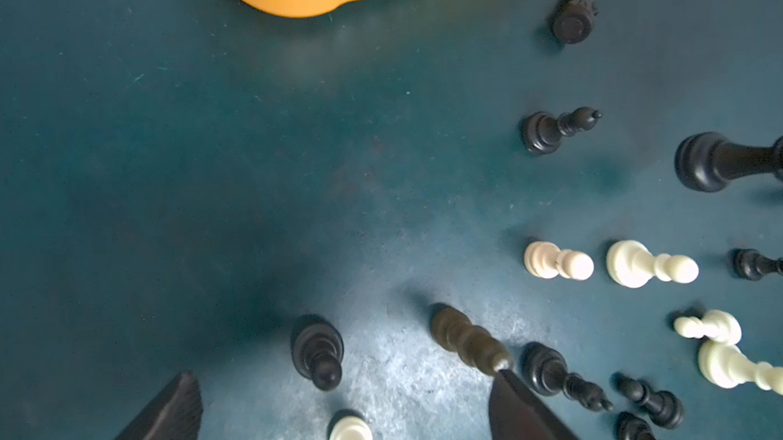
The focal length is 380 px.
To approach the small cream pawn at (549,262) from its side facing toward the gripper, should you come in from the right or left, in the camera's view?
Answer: left
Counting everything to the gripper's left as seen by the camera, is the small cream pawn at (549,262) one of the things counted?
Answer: no
